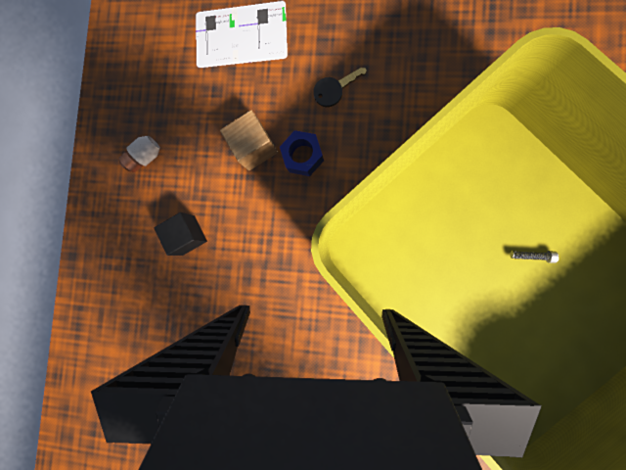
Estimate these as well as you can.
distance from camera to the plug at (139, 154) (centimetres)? 28.7 cm
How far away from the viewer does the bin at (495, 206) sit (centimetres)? 26.3 cm
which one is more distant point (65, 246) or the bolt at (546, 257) point (65, 246)
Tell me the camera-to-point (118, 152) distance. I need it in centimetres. 31.1 cm
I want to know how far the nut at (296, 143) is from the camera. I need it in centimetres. 28.0 cm
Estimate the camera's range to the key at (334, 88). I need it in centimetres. 28.5 cm
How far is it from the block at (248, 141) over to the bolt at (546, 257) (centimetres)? 24.8 cm
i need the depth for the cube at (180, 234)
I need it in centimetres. 27.0 cm
